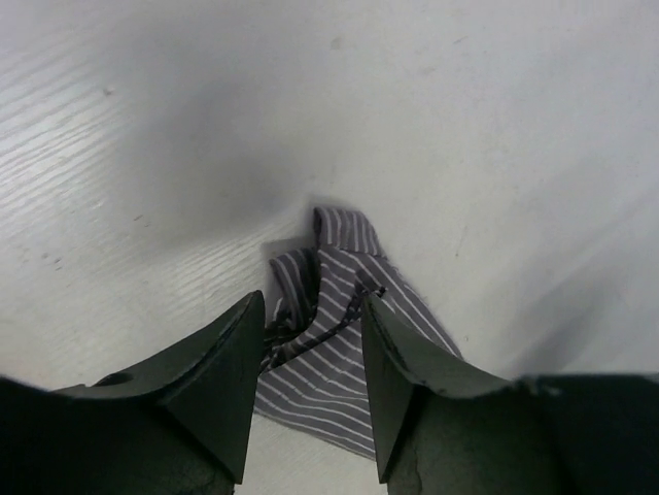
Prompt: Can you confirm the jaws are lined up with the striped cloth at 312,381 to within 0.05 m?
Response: no

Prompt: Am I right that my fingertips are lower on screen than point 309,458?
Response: no

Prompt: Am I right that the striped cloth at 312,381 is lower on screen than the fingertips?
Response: yes

